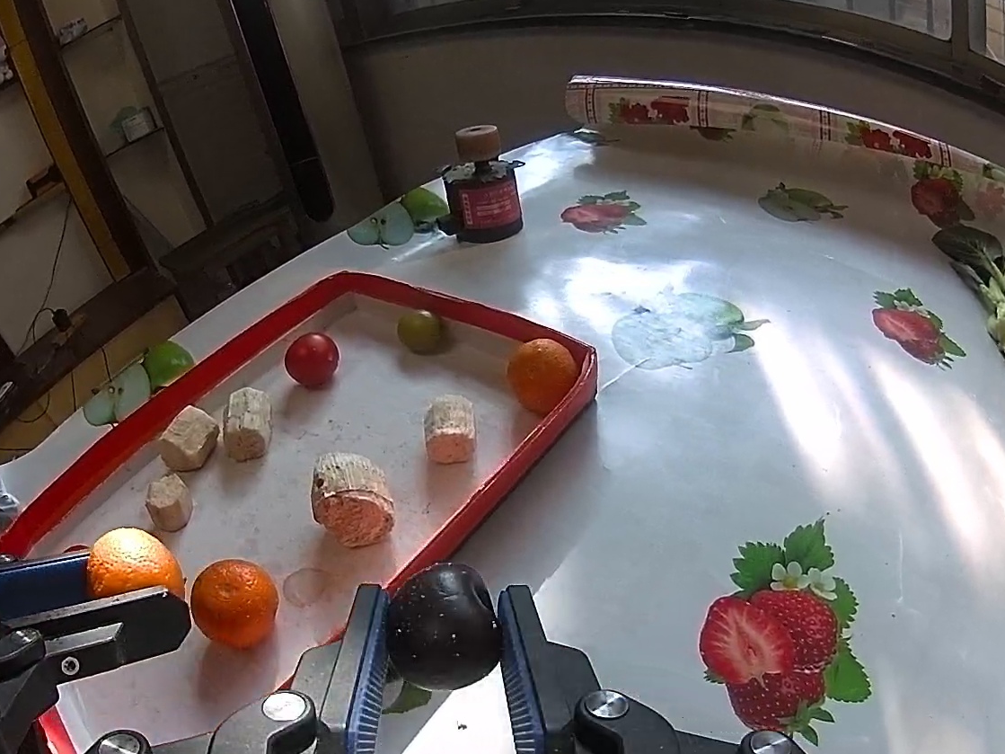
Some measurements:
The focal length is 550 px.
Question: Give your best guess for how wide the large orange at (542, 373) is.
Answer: 3cm

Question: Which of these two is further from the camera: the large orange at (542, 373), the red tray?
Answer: the red tray

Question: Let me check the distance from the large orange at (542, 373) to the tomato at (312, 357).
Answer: 13cm

